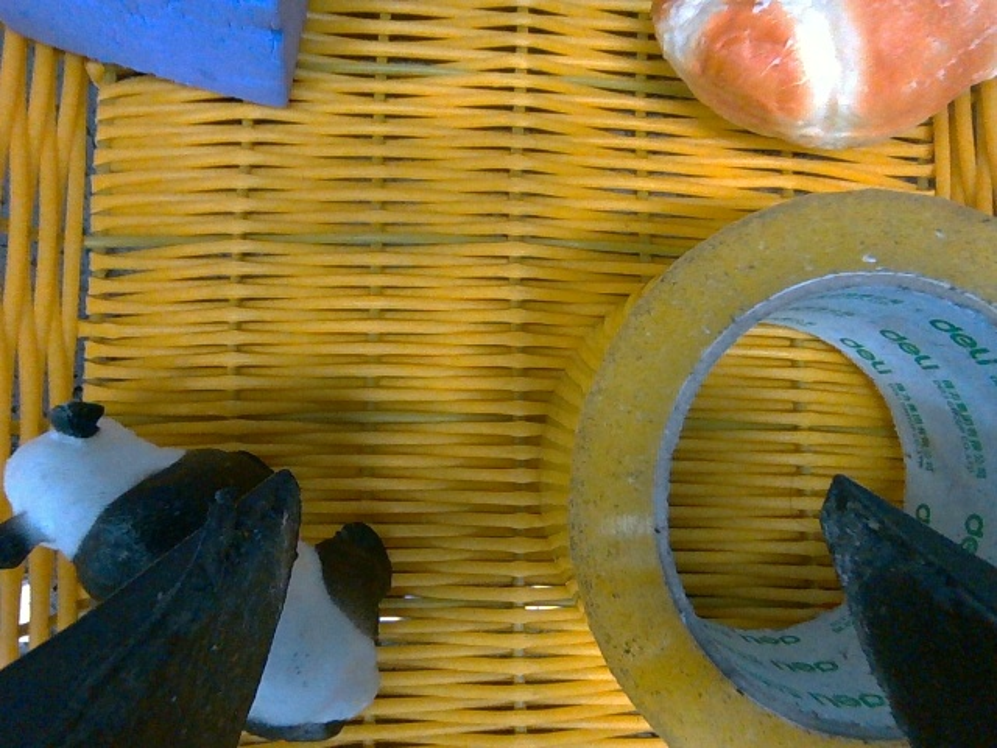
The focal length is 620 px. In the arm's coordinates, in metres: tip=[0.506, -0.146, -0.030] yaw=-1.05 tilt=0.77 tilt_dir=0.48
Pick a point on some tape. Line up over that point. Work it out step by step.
Tape: pixel (880, 273)
Where the gripper would land: (558, 497)
Gap right in the picture ≈ 0.057 m
Gap up in the picture ≈ 0.040 m
Picture right, in the arm's axes = (cos(yaw), sin(yaw)) = (cos(-1.05), sin(-1.05)) = (0.498, -0.867)
Picture up, in the arm's axes = (-sin(yaw), cos(yaw)) = (0.867, 0.498)
Move = gap right × picture right + gap up × picture up = 0.057 × (0.498, -0.867) + 0.040 × (0.867, 0.498) = (0.063, -0.029) m
New position = tip + move = (0.506, -0.146) + (0.063, -0.029) = (0.569, -0.175) m
Length of the move = √(0.063² + (-0.029)²) = 0.069 m
Lined up to begin with (within 0.02 m)? 0.069 ≥ 0.02, so no
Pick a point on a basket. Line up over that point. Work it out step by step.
Basket: pixel (362, 284)
Where the gripper would land: (558, 497)
Gap right in the picture ≈ -0.042 m
Gap up in the picture ≈ 0.053 m
Picture right, in the arm's axes = (cos(yaw), sin(yaw)) = (cos(-1.05), sin(-1.05)) = (0.498, -0.867)
Picture up, in the arm's axes = (-sin(yaw), cos(yaw)) = (0.867, 0.498)
Move = gap right × picture right + gap up × picture up = -0.042 × (0.498, -0.867) + 0.053 × (0.867, 0.498) = (0.025, 0.063) m
New position = tip + move = (0.506, -0.146) + (0.025, 0.063) = (0.531, -0.083) m
Length of the move = √(0.025² + 0.063²) = 0.068 m
Lined up to begin with (within 0.02 m)? 0.068 ≥ 0.02, so no
